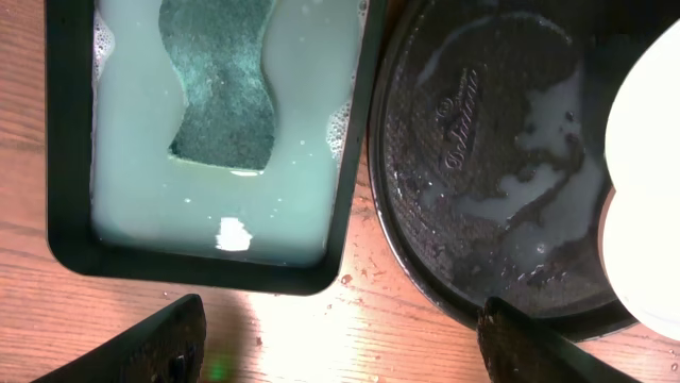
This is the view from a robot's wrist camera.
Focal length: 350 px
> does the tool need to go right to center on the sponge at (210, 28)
No.
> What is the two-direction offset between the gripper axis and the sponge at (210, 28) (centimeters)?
Left: 8.1 centimeters, up: 7.0 centimeters.
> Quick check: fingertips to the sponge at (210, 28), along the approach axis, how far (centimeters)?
16.4 centimeters.
